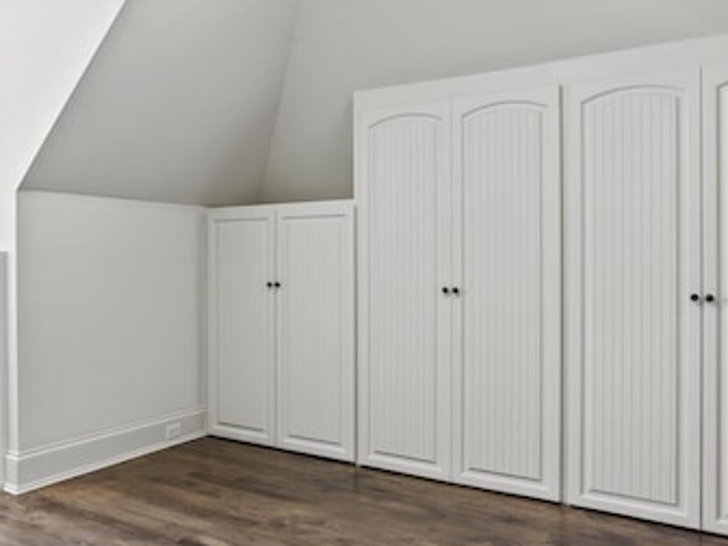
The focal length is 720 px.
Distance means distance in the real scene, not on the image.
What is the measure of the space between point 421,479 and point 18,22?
292cm

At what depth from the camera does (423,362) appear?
369 centimetres

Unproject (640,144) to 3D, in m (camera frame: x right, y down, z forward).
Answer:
(1.11, -0.52, 3.21)

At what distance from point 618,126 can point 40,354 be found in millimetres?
2803

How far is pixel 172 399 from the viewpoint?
4.18 meters

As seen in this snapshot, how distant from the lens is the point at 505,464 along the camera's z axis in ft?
11.4

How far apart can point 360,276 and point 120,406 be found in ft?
4.90

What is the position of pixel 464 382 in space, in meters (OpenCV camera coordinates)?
(0.47, 0.53, 3.57)

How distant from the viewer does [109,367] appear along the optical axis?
374 cm

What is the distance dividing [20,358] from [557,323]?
2.48 m

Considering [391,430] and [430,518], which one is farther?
[391,430]

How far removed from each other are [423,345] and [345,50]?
1.61 metres

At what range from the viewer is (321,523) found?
9.81 feet

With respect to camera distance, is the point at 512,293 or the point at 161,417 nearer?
the point at 512,293

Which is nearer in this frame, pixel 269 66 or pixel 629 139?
pixel 629 139

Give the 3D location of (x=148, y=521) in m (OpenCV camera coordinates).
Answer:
(-0.91, 1.05, 2.91)

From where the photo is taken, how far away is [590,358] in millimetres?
3312

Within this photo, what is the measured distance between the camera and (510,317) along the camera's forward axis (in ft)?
11.4

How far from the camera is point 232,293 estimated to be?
4.34m

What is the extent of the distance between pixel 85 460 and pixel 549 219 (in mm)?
2550

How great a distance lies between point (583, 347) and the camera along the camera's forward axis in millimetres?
3326
